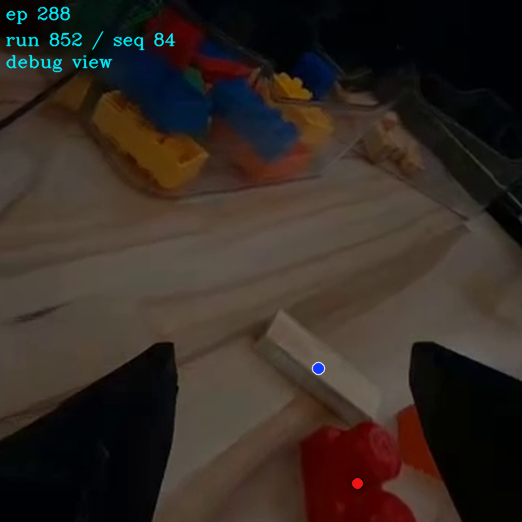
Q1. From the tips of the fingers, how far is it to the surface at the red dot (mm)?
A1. 139 mm

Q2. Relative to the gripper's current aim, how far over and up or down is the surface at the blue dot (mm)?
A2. right: 26 mm and down: 85 mm

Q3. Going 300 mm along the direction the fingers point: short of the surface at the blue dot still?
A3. no

